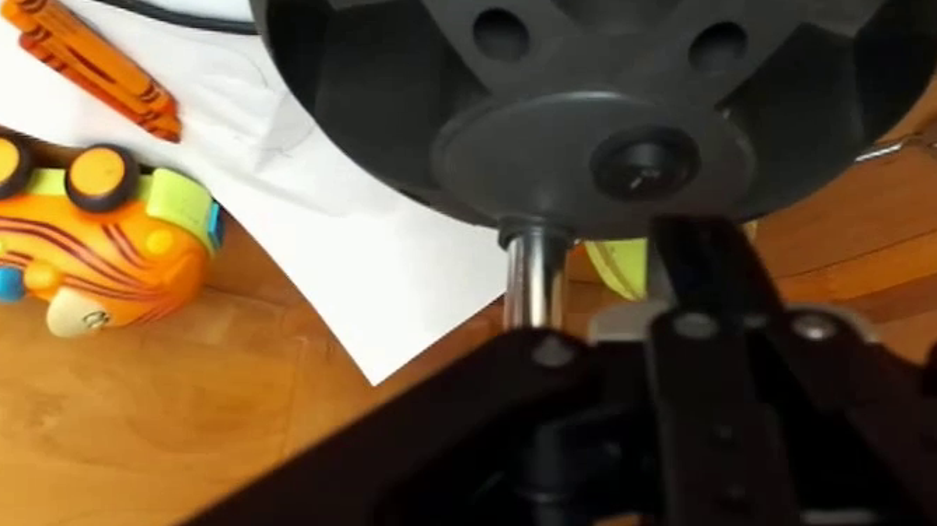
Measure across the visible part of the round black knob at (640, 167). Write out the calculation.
Real span ≈ 2.2 cm
Endpoints: (594, 177), (698, 156)
Span in the image = sqrt((698 - 594)^2 + (177 - 156)^2) = 106 px
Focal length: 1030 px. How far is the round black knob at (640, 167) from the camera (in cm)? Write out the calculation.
Depth = focal length * real span / span in the image = 1030 * 2.2 / 106 = 21.4 cm
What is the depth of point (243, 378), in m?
0.588
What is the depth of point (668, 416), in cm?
10.2
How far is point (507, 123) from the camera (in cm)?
20.8
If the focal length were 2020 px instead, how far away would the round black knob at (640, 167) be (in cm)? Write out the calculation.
Depth = focal length * real span / span in the image = 2020 * 2.2 / 106 = 41.9 cm
